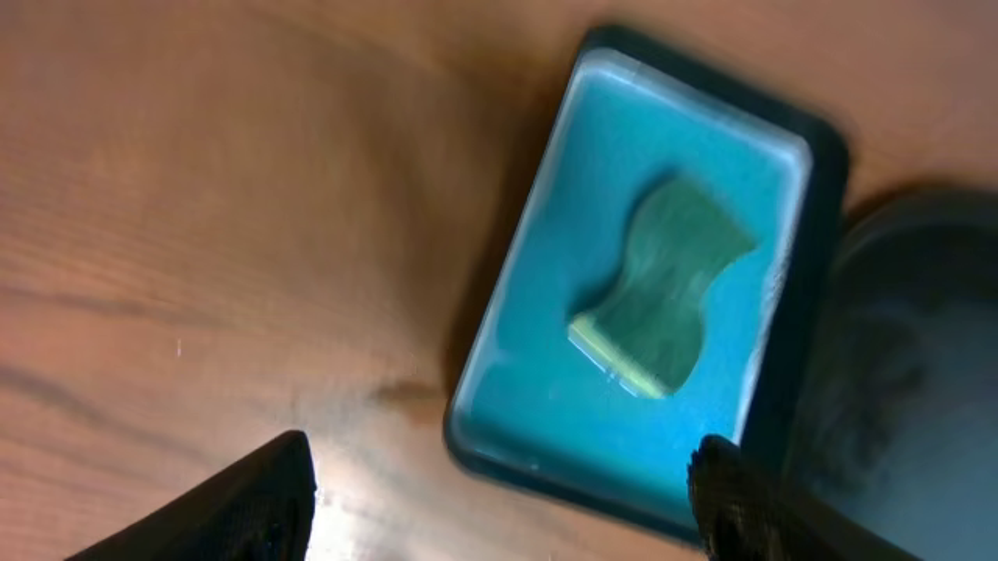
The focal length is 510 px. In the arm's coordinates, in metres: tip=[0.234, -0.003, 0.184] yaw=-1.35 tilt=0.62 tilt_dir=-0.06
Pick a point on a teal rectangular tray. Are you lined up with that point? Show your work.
Teal rectangular tray: pixel (545, 281)
Spot straight below the gripper: (433, 385)
Offset right in the picture ≈ 0.064 m
Offset up in the picture ≈ 0.061 m
Picture right, in the arm's axes = (cos(yaw), sin(yaw)) = (cos(-1.35), sin(-1.35)) = (0.219, -0.976)
Picture up, in the arm's axes = (-sin(yaw), cos(yaw)) = (0.976, 0.219)
Move = offset right · picture right + offset up · picture up = 0.064 · (0.219, -0.976) + 0.061 · (0.976, 0.219) = (0.074, -0.049) m
Target = tip + move = (0.234, -0.003) + (0.074, -0.049) = (0.308, -0.052) m
Distance to move = √(0.074² + (-0.049)²) = 0.089 m
Lined up (within 0.02 m)? 0.089 ≥ 0.02, so no
